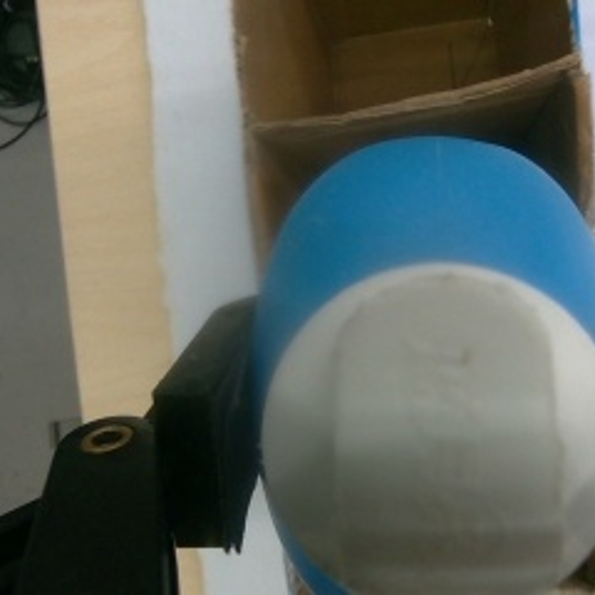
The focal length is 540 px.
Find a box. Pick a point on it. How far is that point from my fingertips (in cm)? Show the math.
Where the fingertips would meet: at (408, 333), depth: about 11.4 cm
Box: at (368, 70), depth: about 31.8 cm
Ahead = object depth - fingertip depth = 31.8 - 11.4 = 20.4 cm
Right of the fingertips: about -0.6 cm
Down from the fingertips: about -14.2 cm
Distance = sqrt(ahead^2 + right^2 + down^2) = sqrt(20.4^2 + (-0.6)^2 + (-14.2)^2) = 24.9 cm
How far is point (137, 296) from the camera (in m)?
0.376
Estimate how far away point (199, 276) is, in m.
0.359
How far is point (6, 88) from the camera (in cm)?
111.2
